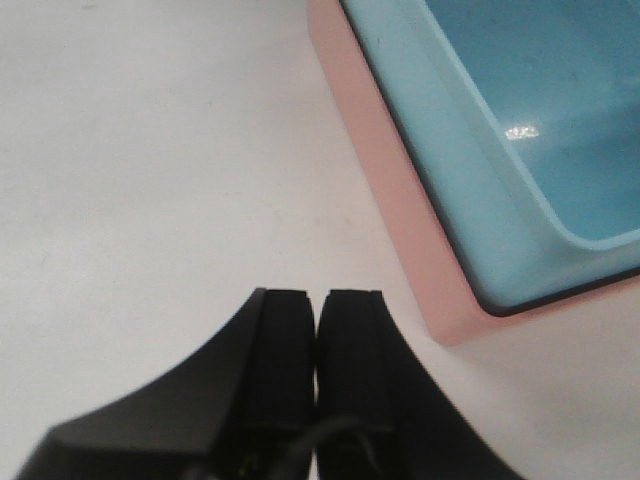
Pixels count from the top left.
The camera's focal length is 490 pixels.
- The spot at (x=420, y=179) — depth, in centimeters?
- 26cm
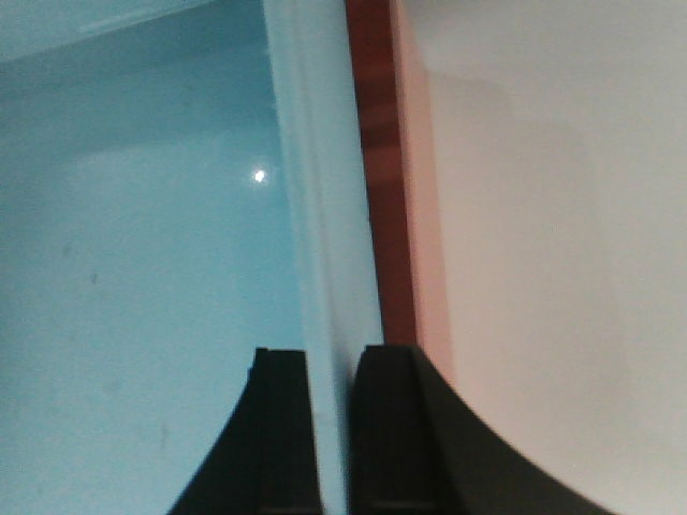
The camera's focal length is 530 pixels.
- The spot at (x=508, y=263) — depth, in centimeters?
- 25cm
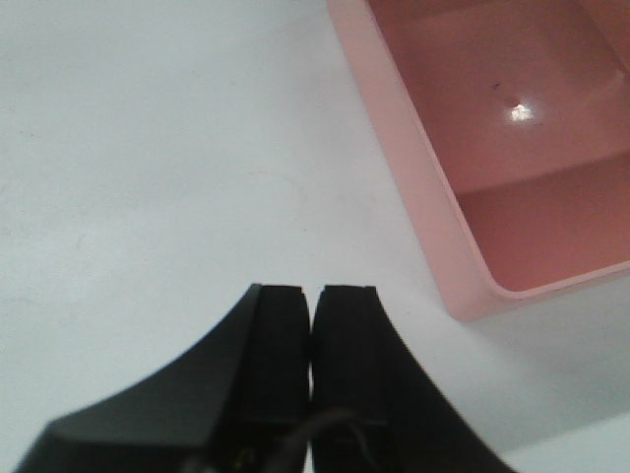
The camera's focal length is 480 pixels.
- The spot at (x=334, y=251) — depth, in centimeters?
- 34cm
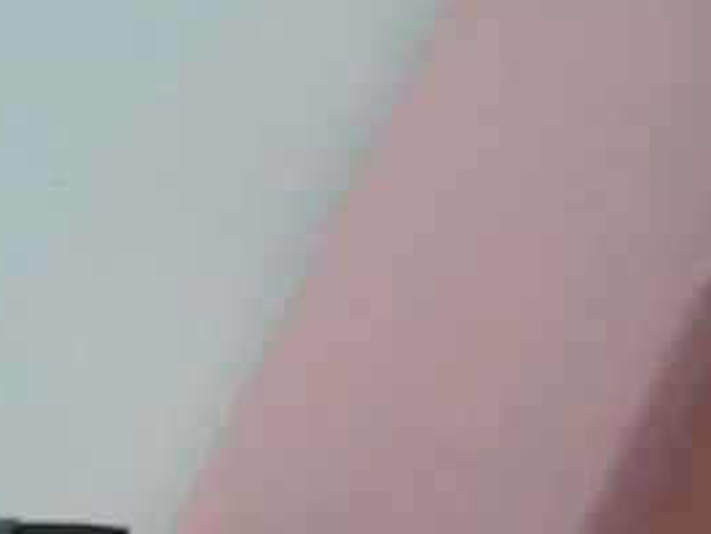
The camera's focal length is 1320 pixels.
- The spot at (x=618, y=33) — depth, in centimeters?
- 15cm
